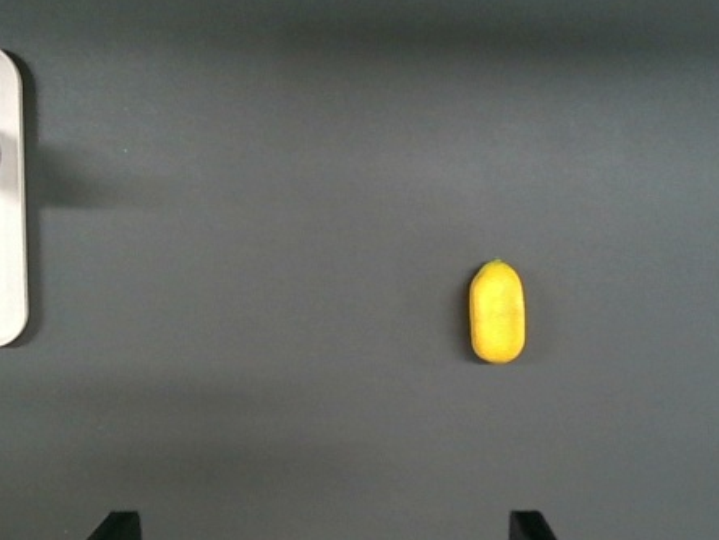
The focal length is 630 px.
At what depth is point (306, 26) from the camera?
1.799ft

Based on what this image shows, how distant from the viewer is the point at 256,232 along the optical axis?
0.56 meters

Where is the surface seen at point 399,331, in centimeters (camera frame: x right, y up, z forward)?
(3.6, -5.6, 56.6)

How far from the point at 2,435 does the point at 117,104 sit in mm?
329

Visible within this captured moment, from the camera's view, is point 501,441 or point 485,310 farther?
point 501,441

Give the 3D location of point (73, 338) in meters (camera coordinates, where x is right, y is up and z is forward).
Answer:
(-0.265, -0.063, 0.573)

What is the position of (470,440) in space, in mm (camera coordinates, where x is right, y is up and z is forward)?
(103, -158, 571)

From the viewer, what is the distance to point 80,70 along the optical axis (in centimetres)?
55.5

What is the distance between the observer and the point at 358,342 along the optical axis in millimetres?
567

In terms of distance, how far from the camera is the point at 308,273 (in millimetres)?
563

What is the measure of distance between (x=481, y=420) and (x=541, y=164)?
0.24 metres

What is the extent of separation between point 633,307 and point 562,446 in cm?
14.3

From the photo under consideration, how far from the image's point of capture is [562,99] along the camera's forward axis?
548 mm

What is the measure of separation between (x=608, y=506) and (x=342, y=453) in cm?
25.5

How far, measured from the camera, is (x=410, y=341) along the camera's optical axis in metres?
0.57

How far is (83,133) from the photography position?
1.836ft

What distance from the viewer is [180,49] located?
0.55 m

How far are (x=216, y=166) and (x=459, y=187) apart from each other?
0.706 ft

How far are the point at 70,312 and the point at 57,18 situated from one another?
0.847 feet

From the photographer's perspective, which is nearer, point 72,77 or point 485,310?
point 485,310

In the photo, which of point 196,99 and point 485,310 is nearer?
point 485,310
